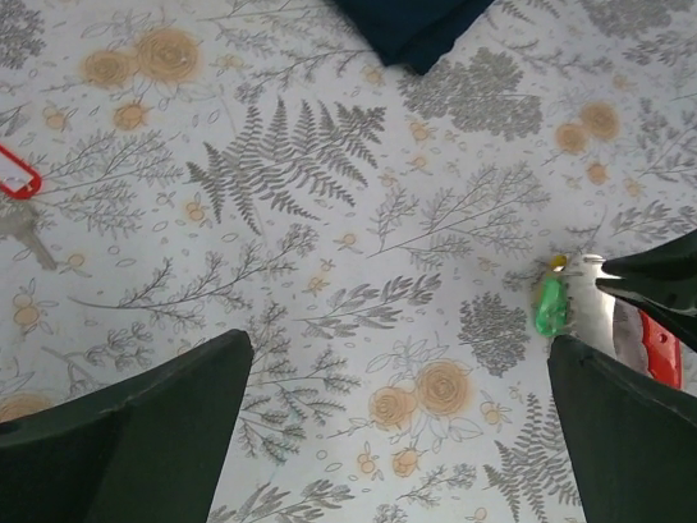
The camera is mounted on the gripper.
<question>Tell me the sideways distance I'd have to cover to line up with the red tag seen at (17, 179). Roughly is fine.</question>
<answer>240 millimetres left</answer>
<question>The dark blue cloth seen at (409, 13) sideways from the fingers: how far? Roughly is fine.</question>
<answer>8 millimetres right</answer>
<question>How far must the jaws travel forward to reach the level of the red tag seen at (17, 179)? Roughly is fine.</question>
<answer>167 millimetres</answer>
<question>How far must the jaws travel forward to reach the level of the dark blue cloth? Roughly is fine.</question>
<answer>337 millimetres</answer>
